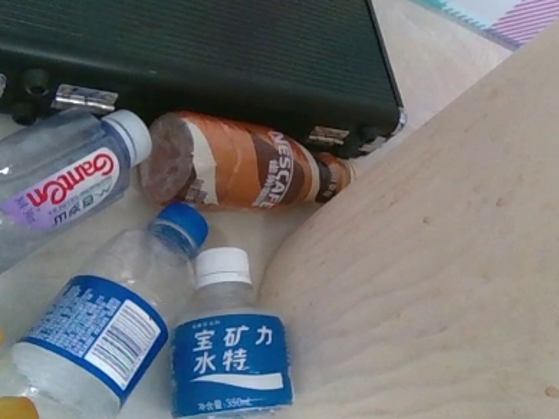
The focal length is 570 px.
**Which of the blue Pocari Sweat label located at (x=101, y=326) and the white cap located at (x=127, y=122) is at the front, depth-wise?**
the blue Pocari Sweat label

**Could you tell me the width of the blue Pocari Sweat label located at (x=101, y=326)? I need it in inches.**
2.0 inches

